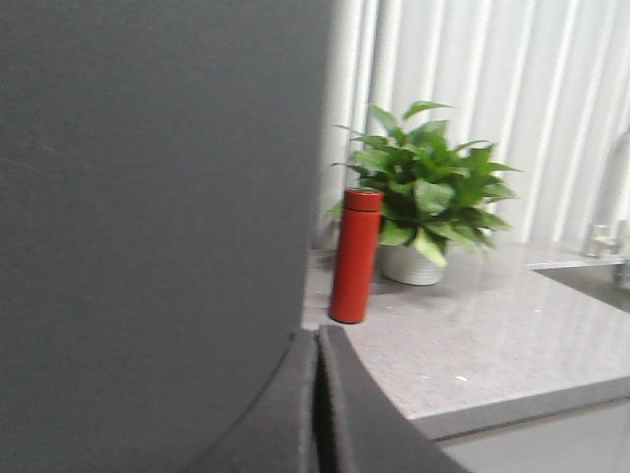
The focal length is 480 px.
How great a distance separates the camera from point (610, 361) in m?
0.764

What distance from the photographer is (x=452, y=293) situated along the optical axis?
98.5cm

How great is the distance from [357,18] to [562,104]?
660 mm

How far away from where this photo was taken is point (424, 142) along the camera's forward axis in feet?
3.180

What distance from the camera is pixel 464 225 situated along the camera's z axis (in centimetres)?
93.7

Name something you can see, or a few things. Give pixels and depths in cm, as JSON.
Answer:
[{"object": "plant", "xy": [423, 192], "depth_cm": 86.8}, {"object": "red flask", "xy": [355, 256], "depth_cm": 77.5}]

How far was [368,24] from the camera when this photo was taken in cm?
106.2

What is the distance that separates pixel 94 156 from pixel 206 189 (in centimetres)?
7.8

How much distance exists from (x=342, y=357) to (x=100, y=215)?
0.940 feet

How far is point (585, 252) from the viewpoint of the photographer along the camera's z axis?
4.446 ft

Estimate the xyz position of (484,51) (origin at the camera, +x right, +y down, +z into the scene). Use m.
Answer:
(0.409, -0.430, 1.198)

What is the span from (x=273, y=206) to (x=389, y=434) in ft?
1.072

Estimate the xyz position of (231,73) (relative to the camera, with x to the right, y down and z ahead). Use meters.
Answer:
(-0.063, -0.110, 0.347)

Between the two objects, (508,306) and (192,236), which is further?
(508,306)

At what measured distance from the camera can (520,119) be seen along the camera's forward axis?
1292 mm

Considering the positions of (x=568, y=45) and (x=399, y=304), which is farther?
(x=568, y=45)

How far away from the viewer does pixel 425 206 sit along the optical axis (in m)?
0.860

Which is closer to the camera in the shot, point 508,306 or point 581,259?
point 508,306
